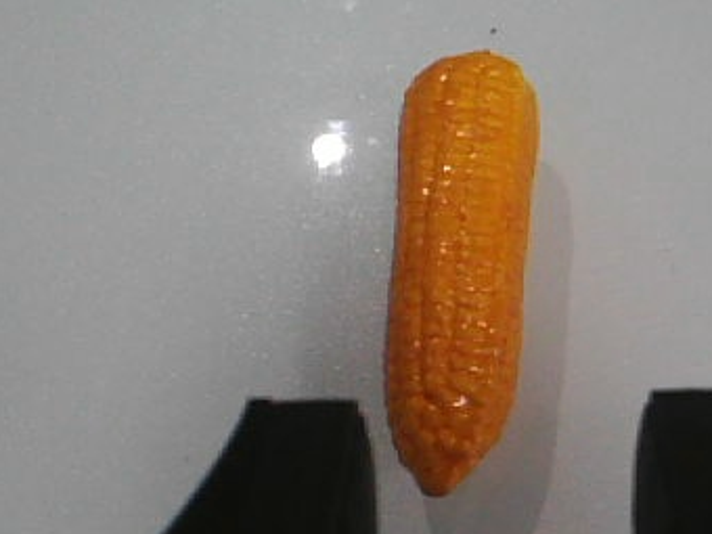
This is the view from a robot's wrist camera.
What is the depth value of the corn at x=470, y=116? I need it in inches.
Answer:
roughly 12.2 inches
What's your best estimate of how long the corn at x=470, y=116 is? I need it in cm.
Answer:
roughly 13.3 centimeters
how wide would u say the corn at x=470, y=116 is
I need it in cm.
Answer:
roughly 3.7 centimeters
